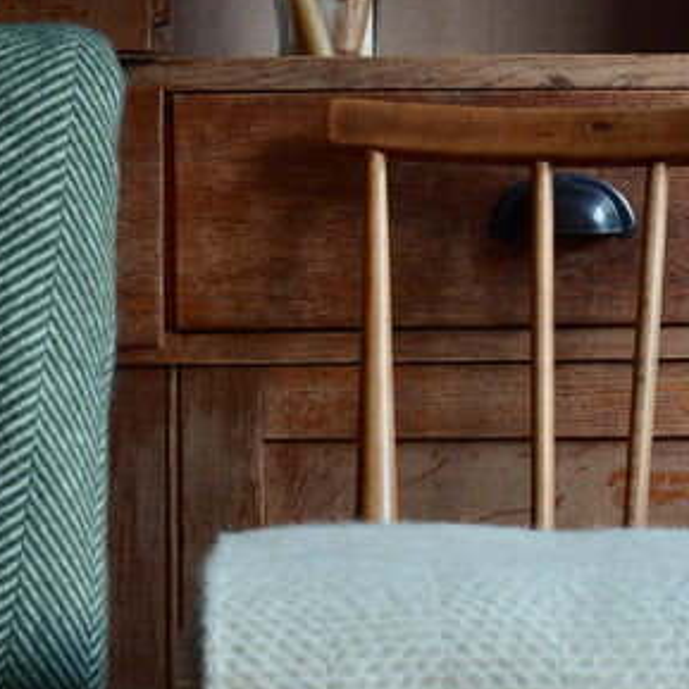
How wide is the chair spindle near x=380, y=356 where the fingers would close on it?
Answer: 1.6 cm
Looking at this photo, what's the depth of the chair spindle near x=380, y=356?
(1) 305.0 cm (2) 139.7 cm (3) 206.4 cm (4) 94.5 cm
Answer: (2) 139.7 cm
